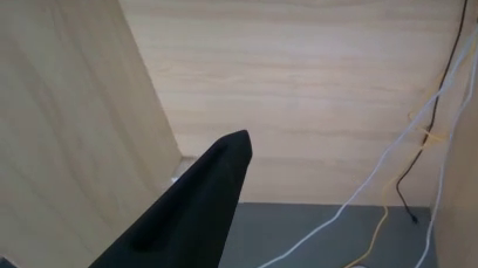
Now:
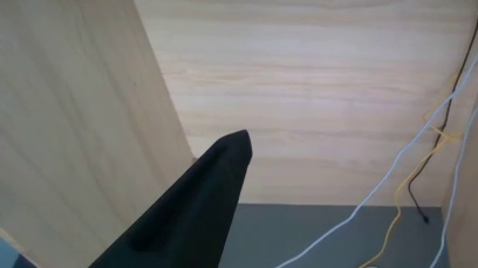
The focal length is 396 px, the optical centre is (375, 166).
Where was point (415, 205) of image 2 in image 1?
[403, 205]
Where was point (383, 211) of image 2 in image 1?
[370, 210]
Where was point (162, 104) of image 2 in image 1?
[147, 102]
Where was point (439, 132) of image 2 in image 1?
[426, 132]
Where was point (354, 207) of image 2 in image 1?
[340, 206]
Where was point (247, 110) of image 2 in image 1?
[235, 109]
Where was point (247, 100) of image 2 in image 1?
[233, 98]
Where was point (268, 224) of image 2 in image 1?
[257, 222]
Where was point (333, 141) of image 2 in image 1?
[320, 140]
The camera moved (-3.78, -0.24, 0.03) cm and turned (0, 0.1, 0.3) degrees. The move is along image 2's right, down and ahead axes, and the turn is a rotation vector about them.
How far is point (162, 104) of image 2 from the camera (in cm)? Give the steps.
In image 1: (147, 102)
Lens distortion: small
With the camera's turn undone = (147, 102) rotated by (0, -0.1, -0.3) degrees = (146, 103)
Shift in x = 146 - 162 = -16 px
Pixels from centre = 146 - 375 = -229 px
Depth = (focal length * move right - pixels from centre * move ahead) / shift = (396 * (-3.78) - (-229) * 0.03) / (-16) = (-1496.88 - (-6.87)) / (-16) = -1490.01 / (-16) = 93.1 cm
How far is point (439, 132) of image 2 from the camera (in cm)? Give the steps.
In image 1: (426, 132)
Lens distortion: small
With the camera's turn undone = (426, 132) rotated by (0, -0.1, -0.3) degrees = (425, 132)
Shift in x = 425 - 439 = -14 px
Pixels from centre = 425 - 375 = 50 px
Depth = (focal length * move right - pixels from centre * move ahead) / shift = (396 * (-3.78) - 50 * 0.03) / (-14) = (-1496.88 - 1.5) / (-14) = -1498.38 / (-14) = 107.0 cm
